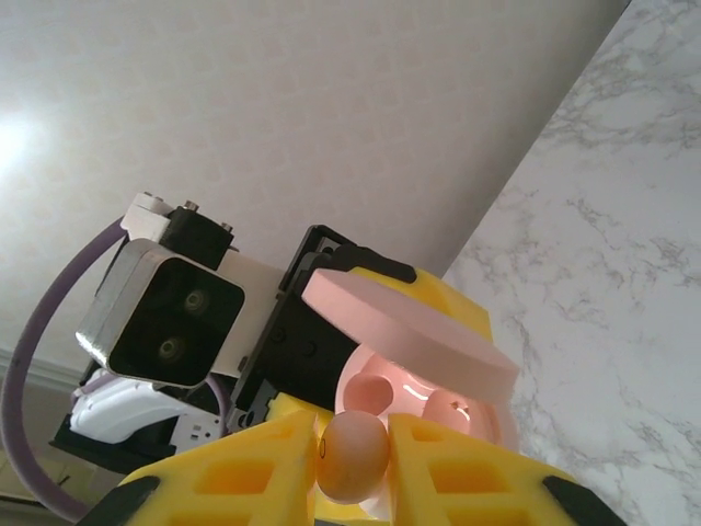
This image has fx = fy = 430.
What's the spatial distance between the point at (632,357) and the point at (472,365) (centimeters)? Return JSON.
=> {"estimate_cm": 43.0}
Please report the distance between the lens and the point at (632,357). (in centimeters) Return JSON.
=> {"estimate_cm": 41.9}
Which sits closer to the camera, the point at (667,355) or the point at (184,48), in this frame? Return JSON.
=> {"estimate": "point at (667,355)"}
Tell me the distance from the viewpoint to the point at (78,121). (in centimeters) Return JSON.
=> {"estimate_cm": 57.5}
